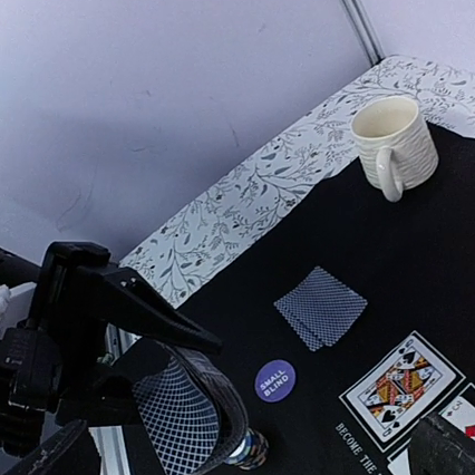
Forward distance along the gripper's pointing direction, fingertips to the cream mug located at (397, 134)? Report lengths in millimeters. Approximately 344 mm.
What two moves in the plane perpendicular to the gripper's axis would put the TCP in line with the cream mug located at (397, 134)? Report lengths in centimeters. The gripper should go 16.5 cm right and 3.7 cm up.
